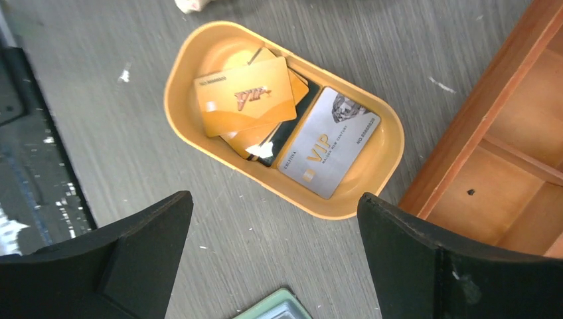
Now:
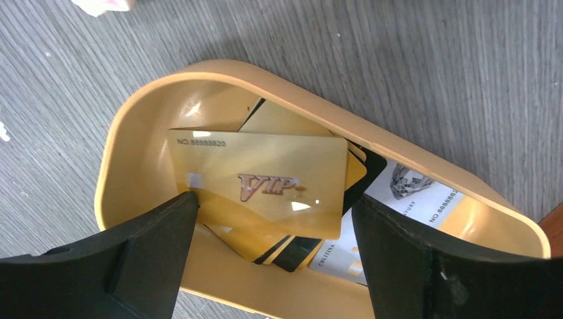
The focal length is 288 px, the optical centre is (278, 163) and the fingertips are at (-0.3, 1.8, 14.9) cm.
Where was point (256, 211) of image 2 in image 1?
[248, 114]
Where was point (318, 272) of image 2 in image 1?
[283, 174]
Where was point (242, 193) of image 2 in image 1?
[238, 105]
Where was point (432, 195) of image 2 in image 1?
[358, 122]
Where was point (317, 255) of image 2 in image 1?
[284, 159]
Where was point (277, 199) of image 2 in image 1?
[257, 102]
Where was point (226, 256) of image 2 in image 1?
[231, 153]
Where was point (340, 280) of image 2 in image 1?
[297, 183]
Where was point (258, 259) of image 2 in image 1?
[249, 157]
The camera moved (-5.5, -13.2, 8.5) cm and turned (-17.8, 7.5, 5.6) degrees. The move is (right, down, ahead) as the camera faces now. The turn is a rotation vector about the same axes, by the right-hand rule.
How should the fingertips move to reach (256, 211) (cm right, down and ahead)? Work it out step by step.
In image 1: (248, 114)
Lens distortion: small
Without the rotation = (248, 114) rotated by (17.8, -7.5, -5.6) degrees = (193, 17)
Disparity in y = 17 - 211 = -194 px
Pixels from centre = 17 - 163 = -146 px
Depth = (focal length · move down - pixels from centre · move ahead) / disparity = (288 · (-13.2) - (-146) · 8.5) / (-194) = (-3801.6 - (-1241)) / (-194) = -2560.6 / (-194) = 13.2 cm
Right of the camera = (x - centre x) · depth / focal length = (256 - 278) · 13.2 / 288 = -1.0 cm
Down from the camera = (y - centre y) · depth / focal length = (211 - 163) · 13.2 / 288 = 2.2 cm
Offset = (right, down, depth) - fingertips = (-1.0, 2.2, 13.2) - (-0.3, 1.8, 14.9) = (-0.7, 0.4, -1.7) cm
Between the fingers? maybe
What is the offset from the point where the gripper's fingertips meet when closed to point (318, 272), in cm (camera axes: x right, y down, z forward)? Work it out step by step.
In image 1: (283, 174)
Lens distortion: small
Without the rotation = (283, 174) rotated by (17.8, -7.5, -5.6) degrees = (241, 84)
Disparity in y = 84 - 272 = -188 px
Pixels from centre = 84 - 163 = -79 px
Depth = (focal length · move down - pixels from centre · move ahead) / disparity = (288 · (-13.2) - (-79) · 8.5) / (-188) = (-3801.6 - (-671.5)) / (-188) = -3130.1 / (-188) = 16.6 cm
Right of the camera = (x - centre x) · depth / focal length = (318 - 278) · 16.6 / 288 = 2.3 cm
Down from the camera = (y - centre y) · depth / focal length = (272 - 163) · 16.6 / 288 = 6.3 cm
Offset = (right, down, depth) - fingertips = (2.3, 6.3, 16.6) - (-0.3, 1.8, 14.9) = (2.6, 4.5, 1.7) cm
Between the fingers? no
